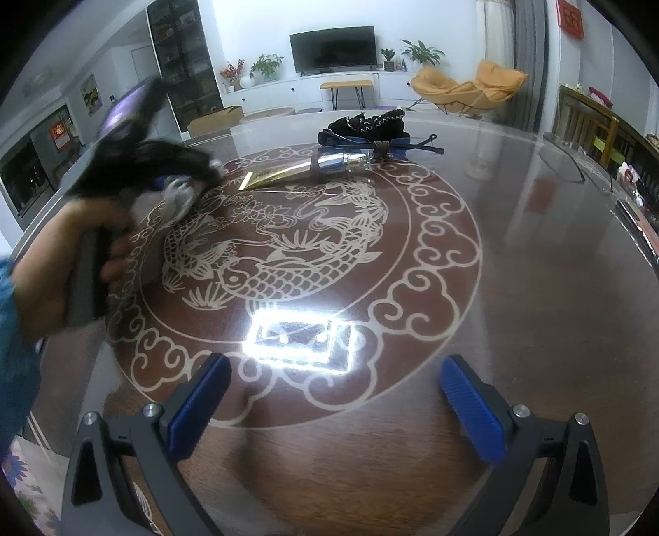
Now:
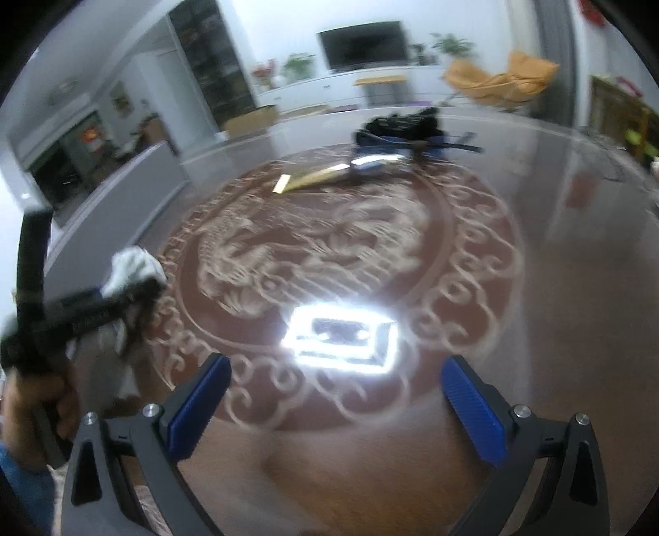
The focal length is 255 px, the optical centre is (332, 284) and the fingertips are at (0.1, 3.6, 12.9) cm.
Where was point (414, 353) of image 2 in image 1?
[380, 342]
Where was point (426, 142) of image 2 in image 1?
[389, 142]
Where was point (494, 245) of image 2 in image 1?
[456, 240]
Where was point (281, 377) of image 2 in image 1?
[248, 370]
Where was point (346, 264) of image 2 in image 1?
[309, 258]
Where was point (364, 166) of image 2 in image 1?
[327, 165]
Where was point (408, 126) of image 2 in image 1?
[373, 127]
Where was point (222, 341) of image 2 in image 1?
[186, 337]
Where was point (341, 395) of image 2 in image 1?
[309, 385]
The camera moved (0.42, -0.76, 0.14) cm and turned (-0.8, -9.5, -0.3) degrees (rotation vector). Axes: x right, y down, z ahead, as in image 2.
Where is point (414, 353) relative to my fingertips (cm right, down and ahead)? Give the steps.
Same point in image 1: (380, 342)
Lens distortion: too large to triangulate
Depth by eye ≈ 13.3 cm
Right of the camera ≈ 4.6 cm
Down from the camera ≈ 3.9 cm
From the fingertips = (right, down, depth) - fingertips = (4.6, 3.9, 13.3) - (0.1, 3.6, 12.9) = (4.5, 0.3, 0.4) cm
Would closing now pinch that exact spot? maybe
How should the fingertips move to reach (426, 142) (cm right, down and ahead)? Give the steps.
Same point in image 1: (389, 142)
Lens distortion: too large to triangulate
Depth by eye ≈ 24.0 cm
Right of the camera ≈ 10.6 cm
Down from the camera ≈ -16.0 cm
From the fingertips = (right, down, depth) - fingertips = (10.6, -16.0, 24.0) - (0.1, 3.6, 12.9) = (10.5, -19.6, 11.1) cm
Would closing now pinch that exact spot? no
